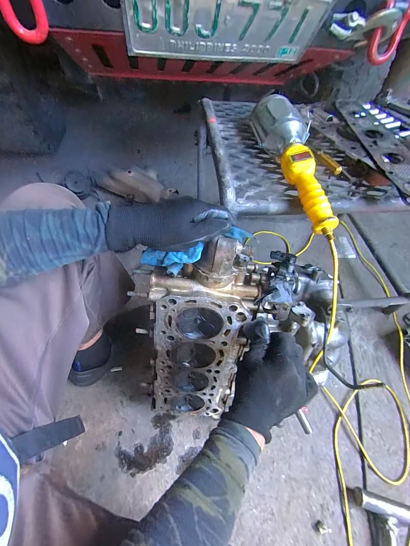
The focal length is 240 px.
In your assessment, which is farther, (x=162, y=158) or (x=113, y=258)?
(x=162, y=158)

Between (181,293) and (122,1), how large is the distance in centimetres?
54.3

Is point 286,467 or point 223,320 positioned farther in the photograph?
point 286,467

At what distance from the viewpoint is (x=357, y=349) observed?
76.3 centimetres

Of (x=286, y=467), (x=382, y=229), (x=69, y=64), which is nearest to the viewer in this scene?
(x=286, y=467)

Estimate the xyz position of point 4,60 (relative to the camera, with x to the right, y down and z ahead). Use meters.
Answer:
(-0.669, -0.710, 0.815)

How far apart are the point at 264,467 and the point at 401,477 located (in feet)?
1.08

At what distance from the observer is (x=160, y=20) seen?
47.4cm

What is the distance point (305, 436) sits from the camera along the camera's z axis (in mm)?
632

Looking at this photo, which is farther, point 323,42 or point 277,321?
point 323,42

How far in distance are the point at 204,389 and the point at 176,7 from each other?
73.9cm

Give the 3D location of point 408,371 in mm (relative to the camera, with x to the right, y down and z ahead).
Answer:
(617, 301, 742)

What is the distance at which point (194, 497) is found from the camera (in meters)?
0.24

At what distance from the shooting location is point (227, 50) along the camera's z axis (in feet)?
1.74

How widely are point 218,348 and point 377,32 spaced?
72.0 centimetres

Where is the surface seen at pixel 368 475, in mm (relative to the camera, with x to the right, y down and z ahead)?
(396, 491, 593)

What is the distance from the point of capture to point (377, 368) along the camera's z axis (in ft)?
2.39

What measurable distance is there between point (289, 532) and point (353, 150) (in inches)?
31.36

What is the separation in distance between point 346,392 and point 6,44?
148.2cm

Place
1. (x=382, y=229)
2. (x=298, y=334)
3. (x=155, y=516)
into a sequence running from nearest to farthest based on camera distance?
(x=155, y=516) < (x=298, y=334) < (x=382, y=229)

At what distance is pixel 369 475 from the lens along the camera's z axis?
59.2 cm

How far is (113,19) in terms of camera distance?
489 mm

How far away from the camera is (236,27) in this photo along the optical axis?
0.48 metres
